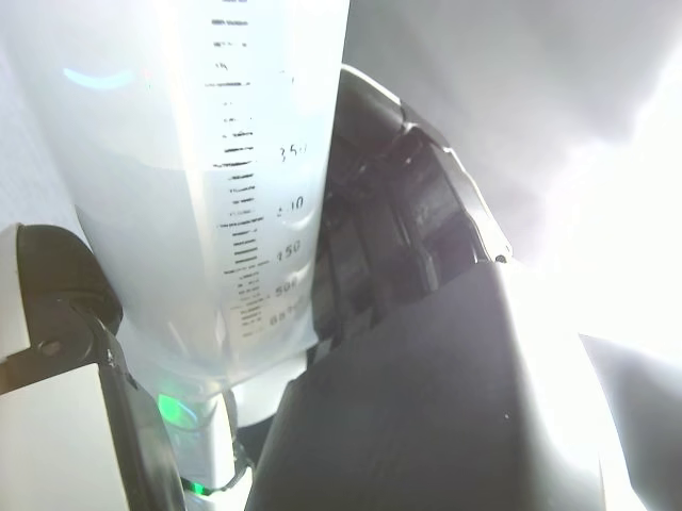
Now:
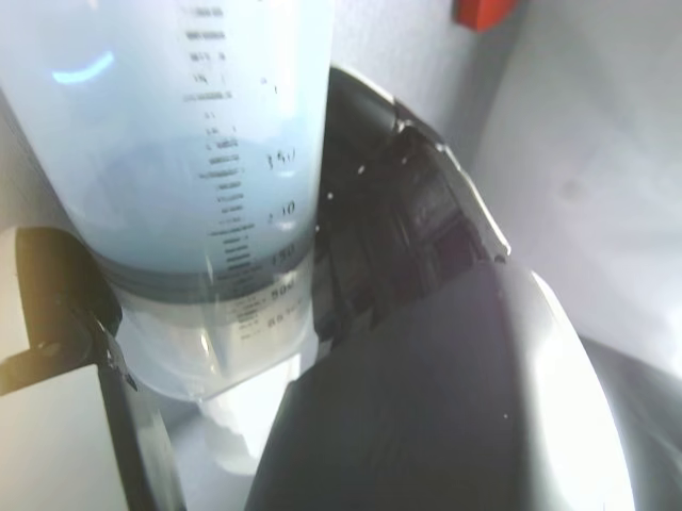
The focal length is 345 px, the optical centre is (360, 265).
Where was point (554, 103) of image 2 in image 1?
[391, 69]
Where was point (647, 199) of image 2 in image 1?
[479, 151]
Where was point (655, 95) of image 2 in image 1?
[469, 55]
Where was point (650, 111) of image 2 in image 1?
[467, 70]
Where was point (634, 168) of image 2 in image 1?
[464, 124]
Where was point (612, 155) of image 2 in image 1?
[445, 114]
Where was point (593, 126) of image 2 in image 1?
[425, 88]
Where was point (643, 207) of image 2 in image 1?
[477, 158]
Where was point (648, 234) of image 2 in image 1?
[486, 183]
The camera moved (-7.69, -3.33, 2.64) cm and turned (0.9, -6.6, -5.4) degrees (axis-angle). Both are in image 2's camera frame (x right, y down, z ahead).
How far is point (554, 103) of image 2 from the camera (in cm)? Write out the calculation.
Match in image 1: (391, 69)
Lens distortion: small
Corrected for the turn = (391, 69) rotated by (-0.9, 6.6, 5.4) degrees = (450, 78)
Shift in x = 450 − 554 = -104 px
Pixels from centre = 450 − 360 = 90 px
Depth = (focal length × move right − pixels from centre × move ahead) / shift = (345 × (-7.69) − 90 × 2.64) / (-104) = (-2653.05 − 237.6) / (-104) = -2890.65 / (-104) = 27.8 cm
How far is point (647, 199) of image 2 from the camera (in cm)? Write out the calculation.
Match in image 1: (479, 151)
Lens distortion: small
Corrected for the turn = (479, 151) rotated by (-0.9, 6.6, 5.4) degrees = (535, 166)
Shift in x = 535 − 647 = -112 px
Pixels from centre = 535 − 360 = 175 px
Depth = (focal length × move right − pixels from centre × move ahead) / shift = (345 × (-7.69) − 175 × 2.64) / (-112) = (-2653.05 − 462) / (-112) = -3115.05 / (-112) = 27.8 cm
